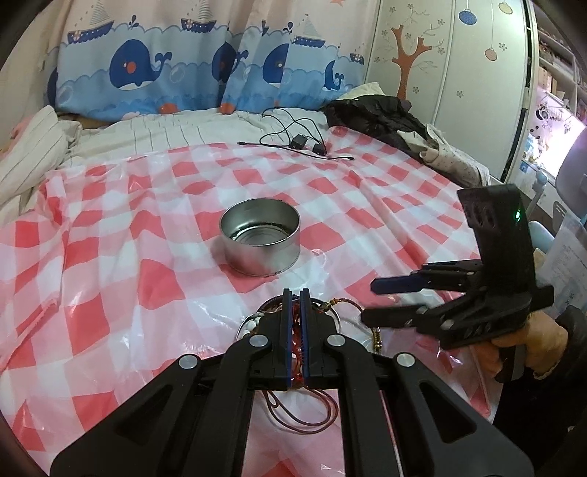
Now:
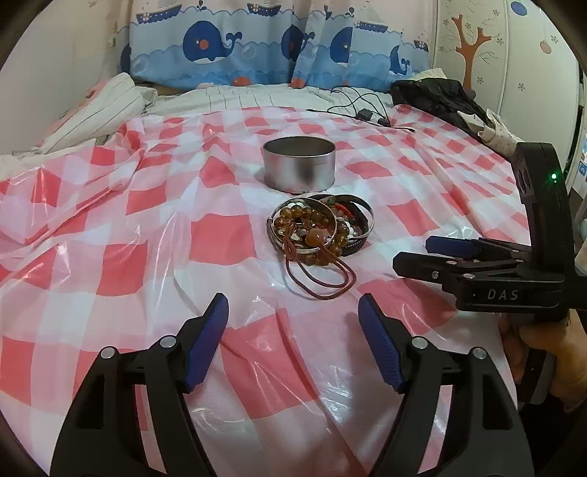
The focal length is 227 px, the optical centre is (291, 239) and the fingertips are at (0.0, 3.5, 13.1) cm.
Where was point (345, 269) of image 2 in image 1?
[327, 400]
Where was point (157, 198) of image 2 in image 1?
[99, 325]
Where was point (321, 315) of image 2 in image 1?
[314, 448]
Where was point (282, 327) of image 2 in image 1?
[290, 473]
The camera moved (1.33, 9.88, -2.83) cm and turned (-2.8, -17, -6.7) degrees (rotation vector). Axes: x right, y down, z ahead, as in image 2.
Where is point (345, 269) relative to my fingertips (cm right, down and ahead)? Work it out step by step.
Match in image 1: (327, 400)
Lens distortion: too large to triangulate
Depth by eye ≈ 18.0 cm
Right of the camera ≈ 4.4 cm
Down from the camera ≈ 2.5 cm
Offset = (right, down, depth) - fingertips = (4.4, 2.5, 18.0) - (0.0, 3.5, 13.1) = (4.4, -1.0, 4.9) cm
Is that point where the fingertips would close? no
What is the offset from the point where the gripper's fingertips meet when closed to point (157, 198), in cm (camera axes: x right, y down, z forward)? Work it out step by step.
Match in image 1: (99, 325)
Lens distortion: too large to triangulate
Depth by eye ≈ 22.2 cm
Right of the camera ≈ -15.3 cm
Down from the camera ≈ -4.6 cm
Offset = (right, down, depth) - fingertips = (-15.3, -4.6, 22.2) - (0.0, 3.5, 13.1) = (-15.3, -8.1, 9.1) cm
Is that point where the fingertips would close? no
